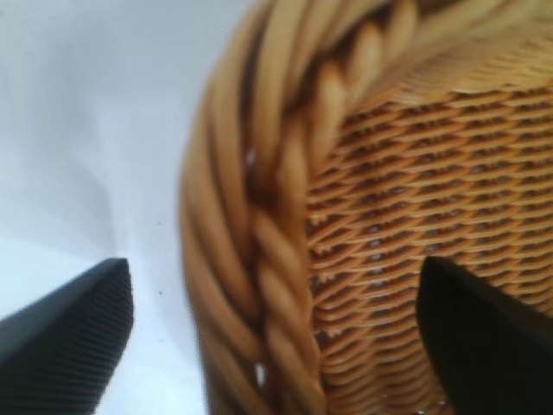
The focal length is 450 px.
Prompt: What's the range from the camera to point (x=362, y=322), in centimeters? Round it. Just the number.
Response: 15

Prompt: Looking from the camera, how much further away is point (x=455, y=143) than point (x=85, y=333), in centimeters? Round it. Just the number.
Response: 5

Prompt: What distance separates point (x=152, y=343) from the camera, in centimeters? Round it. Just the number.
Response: 15

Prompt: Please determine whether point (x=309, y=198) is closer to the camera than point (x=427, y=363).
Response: yes

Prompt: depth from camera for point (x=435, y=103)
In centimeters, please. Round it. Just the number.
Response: 14

